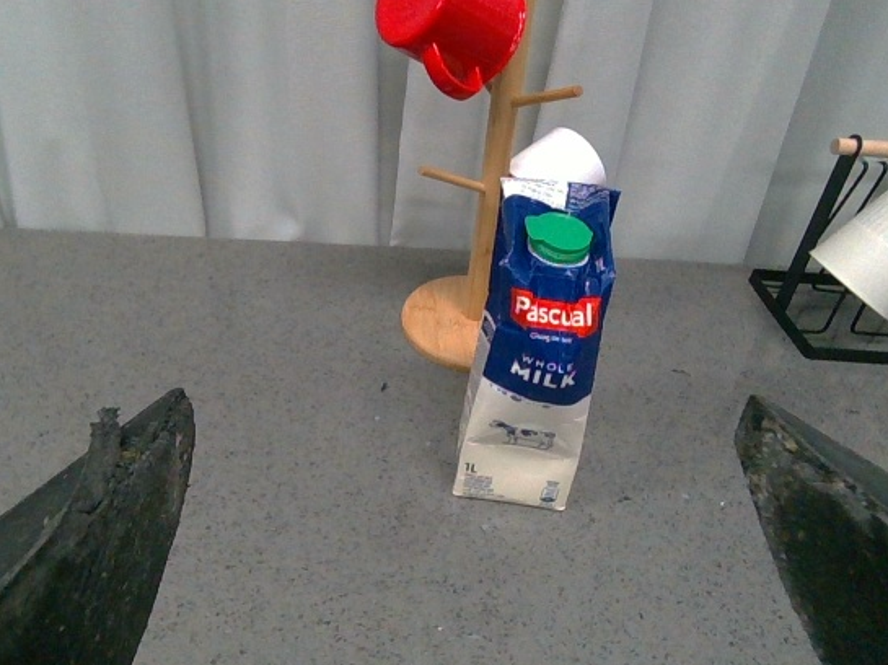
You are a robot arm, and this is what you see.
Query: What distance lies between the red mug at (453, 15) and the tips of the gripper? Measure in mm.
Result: 329mm.
